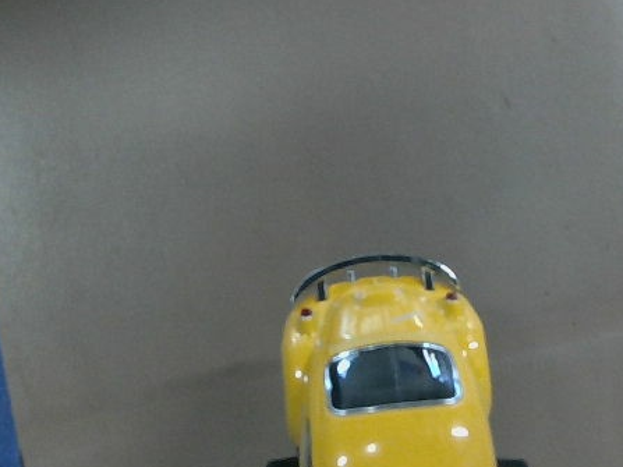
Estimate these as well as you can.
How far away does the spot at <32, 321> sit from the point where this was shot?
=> 20.6 cm.
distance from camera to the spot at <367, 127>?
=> 21.6 cm.
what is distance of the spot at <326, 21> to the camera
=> 22.1 cm.
